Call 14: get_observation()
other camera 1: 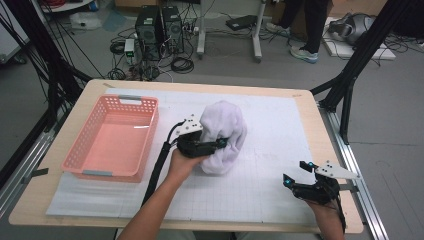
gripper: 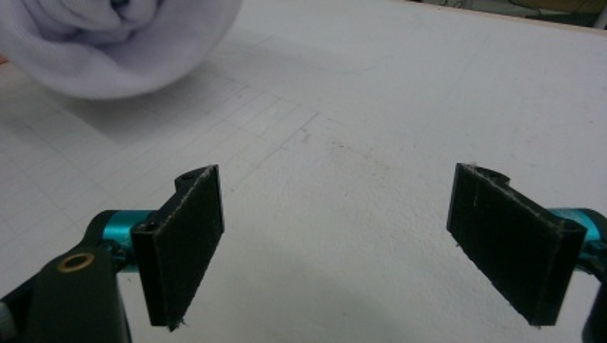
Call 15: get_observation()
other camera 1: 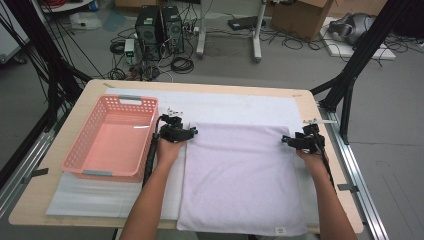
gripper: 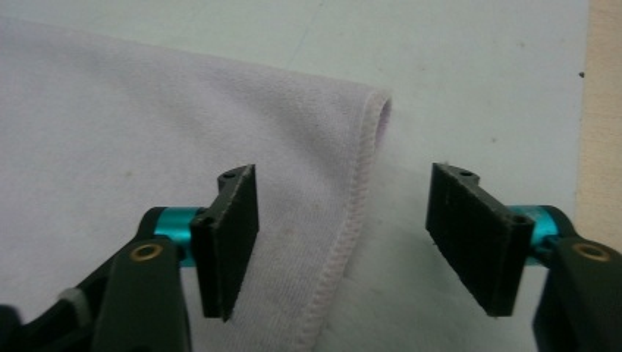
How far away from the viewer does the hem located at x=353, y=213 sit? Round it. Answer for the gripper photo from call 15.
10 centimetres
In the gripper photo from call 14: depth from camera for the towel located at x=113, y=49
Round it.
23 centimetres
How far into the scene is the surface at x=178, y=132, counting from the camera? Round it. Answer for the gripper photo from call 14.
24 centimetres
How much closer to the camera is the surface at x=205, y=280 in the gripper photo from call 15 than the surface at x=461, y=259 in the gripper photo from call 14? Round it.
9 centimetres
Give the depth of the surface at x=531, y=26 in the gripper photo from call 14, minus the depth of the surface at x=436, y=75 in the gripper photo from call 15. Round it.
19 centimetres
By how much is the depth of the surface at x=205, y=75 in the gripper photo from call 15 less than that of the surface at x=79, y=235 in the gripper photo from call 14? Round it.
4 centimetres
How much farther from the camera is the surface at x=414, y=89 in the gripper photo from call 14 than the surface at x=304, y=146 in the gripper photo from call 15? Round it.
15 centimetres
